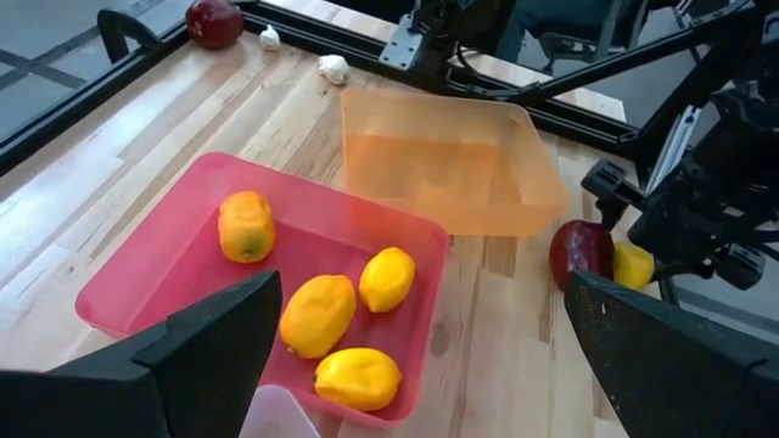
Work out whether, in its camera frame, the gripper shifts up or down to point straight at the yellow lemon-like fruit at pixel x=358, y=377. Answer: down
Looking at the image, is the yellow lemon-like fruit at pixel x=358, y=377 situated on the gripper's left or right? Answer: left
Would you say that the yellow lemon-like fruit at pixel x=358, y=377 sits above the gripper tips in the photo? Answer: no
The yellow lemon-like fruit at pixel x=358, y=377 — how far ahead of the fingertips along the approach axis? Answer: 14.7cm
